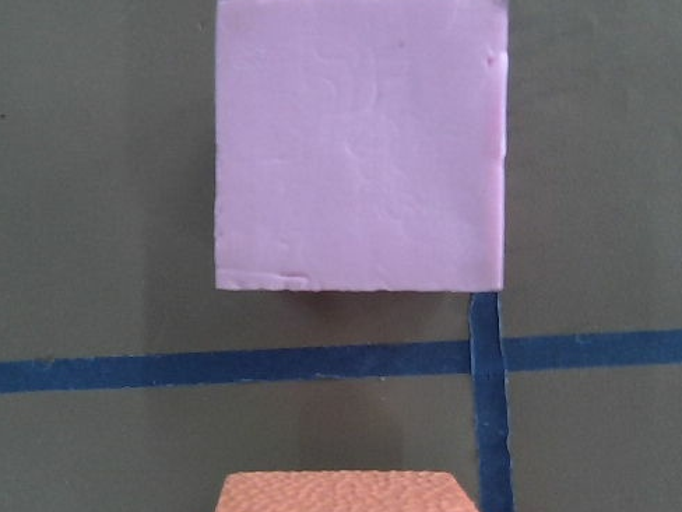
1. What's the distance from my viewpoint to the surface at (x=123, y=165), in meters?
approx. 0.191 m
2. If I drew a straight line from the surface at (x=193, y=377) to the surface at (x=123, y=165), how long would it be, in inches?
approx. 2.6 in
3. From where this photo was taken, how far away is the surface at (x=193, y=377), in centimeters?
approx. 18.8 cm
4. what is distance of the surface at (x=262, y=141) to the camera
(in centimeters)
approx. 13.2 cm
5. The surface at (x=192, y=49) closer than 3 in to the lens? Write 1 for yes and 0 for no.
0
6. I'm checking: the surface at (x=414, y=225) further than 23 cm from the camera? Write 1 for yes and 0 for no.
0
